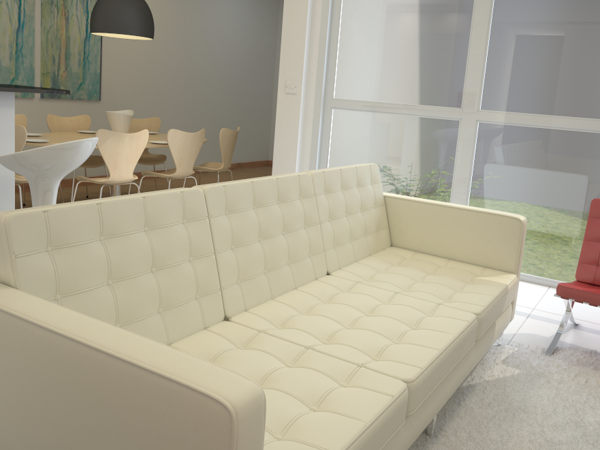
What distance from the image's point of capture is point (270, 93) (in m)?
10.3

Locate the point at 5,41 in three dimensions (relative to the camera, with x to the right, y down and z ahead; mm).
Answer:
(-3023, -1884, 6094)

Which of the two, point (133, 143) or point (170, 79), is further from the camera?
point (170, 79)

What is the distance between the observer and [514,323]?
12.3 ft

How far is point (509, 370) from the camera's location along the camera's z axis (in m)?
3.05

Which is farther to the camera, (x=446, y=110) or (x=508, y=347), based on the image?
(x=446, y=110)

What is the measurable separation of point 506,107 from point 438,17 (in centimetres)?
91

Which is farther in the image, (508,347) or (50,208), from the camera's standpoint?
(508,347)

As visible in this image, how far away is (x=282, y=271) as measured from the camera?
2.58 meters

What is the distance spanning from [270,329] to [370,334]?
1.20ft

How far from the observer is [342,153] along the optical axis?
5347mm

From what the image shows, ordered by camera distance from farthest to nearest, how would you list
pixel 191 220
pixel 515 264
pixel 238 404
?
1. pixel 515 264
2. pixel 191 220
3. pixel 238 404

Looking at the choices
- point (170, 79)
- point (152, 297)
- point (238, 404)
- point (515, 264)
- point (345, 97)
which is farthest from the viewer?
point (170, 79)

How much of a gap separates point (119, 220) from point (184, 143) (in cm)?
372

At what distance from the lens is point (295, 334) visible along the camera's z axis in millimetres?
2170

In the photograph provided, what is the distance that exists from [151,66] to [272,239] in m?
6.04

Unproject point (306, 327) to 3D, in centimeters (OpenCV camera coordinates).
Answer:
(2, 38, 225)

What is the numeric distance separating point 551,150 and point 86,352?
4.00 metres

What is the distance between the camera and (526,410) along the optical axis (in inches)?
105

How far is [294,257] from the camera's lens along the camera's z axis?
268cm

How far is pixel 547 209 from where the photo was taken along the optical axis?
4524 millimetres

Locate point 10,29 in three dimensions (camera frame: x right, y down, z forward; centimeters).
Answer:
(-298, -201, 612)

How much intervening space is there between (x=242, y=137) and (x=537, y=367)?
24.3ft
